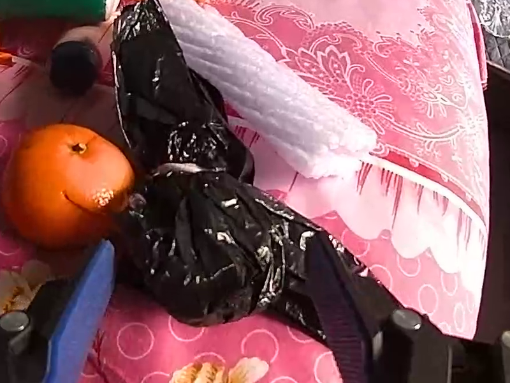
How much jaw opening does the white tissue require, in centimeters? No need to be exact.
3 centimeters
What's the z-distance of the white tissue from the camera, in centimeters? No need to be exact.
16 centimeters
